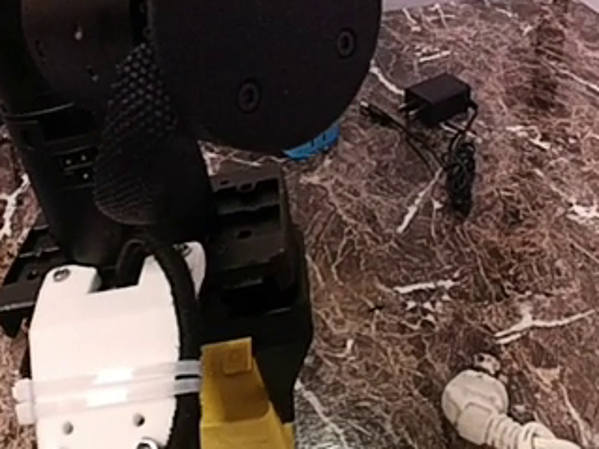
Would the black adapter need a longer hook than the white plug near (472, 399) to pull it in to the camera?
yes
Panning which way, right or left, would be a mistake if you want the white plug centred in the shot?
left
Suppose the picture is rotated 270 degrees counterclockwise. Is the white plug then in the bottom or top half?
bottom
